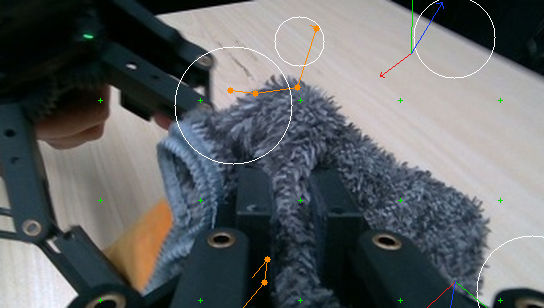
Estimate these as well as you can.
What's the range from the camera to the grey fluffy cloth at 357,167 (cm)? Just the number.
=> 10.3
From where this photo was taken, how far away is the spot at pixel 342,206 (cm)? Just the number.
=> 7.4
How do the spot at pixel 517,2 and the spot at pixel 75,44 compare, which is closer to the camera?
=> spot at pixel 75,44
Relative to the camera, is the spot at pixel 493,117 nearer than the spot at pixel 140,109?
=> No.
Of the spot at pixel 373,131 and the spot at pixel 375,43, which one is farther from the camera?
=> spot at pixel 375,43
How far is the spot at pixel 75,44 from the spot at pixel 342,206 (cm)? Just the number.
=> 11.7
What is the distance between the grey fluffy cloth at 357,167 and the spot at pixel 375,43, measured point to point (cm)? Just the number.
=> 43.3
